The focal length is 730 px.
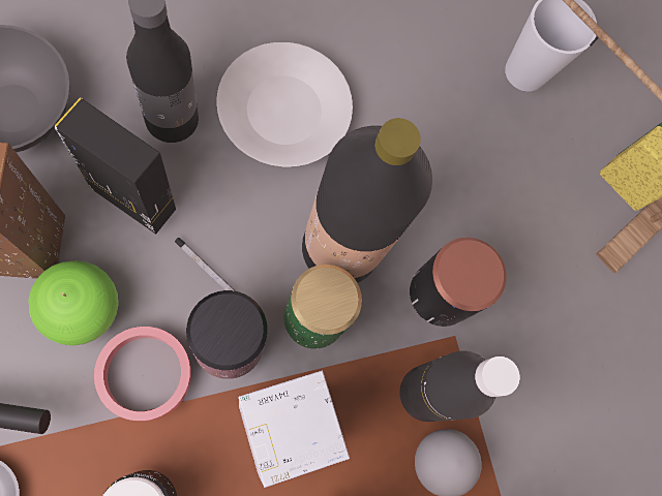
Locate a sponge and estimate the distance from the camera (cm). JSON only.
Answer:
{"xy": [652, 167], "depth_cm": 74.3}

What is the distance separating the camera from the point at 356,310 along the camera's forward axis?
2.207 ft

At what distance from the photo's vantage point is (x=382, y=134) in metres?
0.513

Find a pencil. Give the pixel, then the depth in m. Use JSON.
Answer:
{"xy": [203, 265], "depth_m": 0.783}

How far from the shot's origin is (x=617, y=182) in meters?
0.803

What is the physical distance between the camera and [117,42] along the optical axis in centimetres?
84.2

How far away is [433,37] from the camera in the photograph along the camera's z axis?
89.4cm

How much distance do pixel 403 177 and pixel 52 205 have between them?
1.257 feet

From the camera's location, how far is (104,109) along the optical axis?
0.821 metres

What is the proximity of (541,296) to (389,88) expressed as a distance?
301 mm

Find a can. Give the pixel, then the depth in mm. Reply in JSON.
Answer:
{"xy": [322, 306], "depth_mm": 670}

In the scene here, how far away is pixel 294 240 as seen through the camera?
0.809 m

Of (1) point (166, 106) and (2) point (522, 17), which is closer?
(1) point (166, 106)

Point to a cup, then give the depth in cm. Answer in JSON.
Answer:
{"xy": [555, 31], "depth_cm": 81.1}

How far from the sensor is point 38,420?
660 mm

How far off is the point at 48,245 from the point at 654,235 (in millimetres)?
672

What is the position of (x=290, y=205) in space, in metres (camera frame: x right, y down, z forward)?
(-0.046, -0.048, 0.818)

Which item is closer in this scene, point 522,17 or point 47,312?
point 47,312

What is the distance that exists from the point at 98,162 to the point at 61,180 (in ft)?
0.552

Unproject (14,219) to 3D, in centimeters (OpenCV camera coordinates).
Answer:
(-27.0, -2.4, 62.3)
